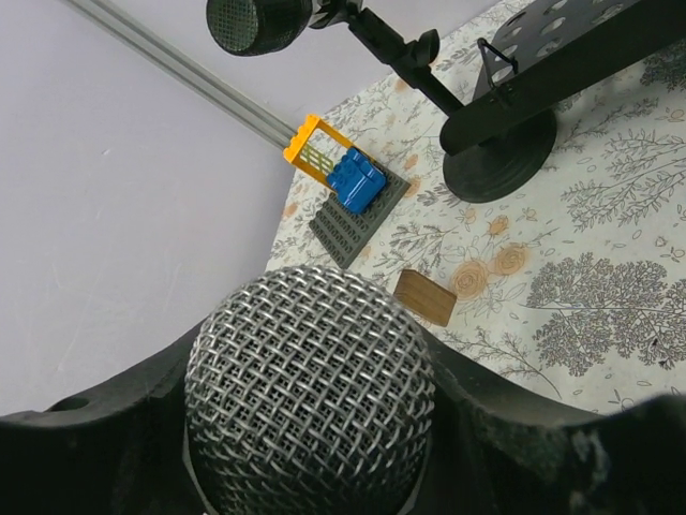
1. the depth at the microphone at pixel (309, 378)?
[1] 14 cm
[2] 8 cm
2
